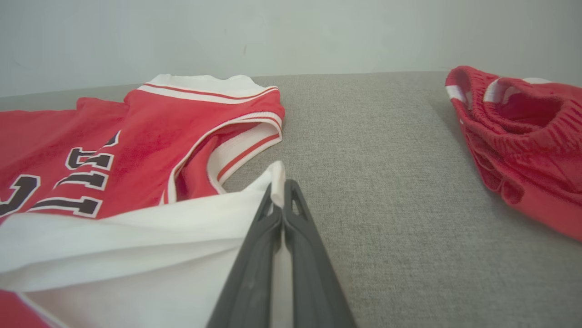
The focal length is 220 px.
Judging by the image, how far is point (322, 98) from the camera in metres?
0.234

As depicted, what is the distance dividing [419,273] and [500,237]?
54 millimetres

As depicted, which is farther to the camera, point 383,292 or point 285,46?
point 285,46

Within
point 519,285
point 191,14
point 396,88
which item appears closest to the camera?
point 519,285

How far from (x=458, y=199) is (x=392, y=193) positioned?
0.127 feet

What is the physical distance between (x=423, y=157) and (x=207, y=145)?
0.511 feet

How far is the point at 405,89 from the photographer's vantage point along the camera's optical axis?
246 mm

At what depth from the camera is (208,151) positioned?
155mm

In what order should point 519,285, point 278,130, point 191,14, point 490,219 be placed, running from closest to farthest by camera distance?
point 519,285 → point 490,219 → point 278,130 → point 191,14

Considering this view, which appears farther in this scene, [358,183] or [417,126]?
[417,126]

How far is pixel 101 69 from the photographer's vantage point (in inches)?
18.72

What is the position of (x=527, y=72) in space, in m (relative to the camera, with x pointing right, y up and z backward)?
(0.459, 0.212, -0.401)

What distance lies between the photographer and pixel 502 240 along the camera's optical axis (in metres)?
0.114

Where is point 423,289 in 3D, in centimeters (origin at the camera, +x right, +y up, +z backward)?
(6.2, -5.0, -10.2)

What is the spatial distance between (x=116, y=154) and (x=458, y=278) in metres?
0.221

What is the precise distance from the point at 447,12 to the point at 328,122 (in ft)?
1.222

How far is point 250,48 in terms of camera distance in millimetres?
431

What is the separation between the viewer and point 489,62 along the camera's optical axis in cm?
40.2

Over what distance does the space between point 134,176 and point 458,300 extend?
7.80 inches

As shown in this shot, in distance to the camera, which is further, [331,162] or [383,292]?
[331,162]

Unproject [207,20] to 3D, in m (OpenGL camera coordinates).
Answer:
(-0.155, 0.299, -0.405)

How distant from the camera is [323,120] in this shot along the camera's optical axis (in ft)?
0.654

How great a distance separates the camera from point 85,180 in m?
0.143
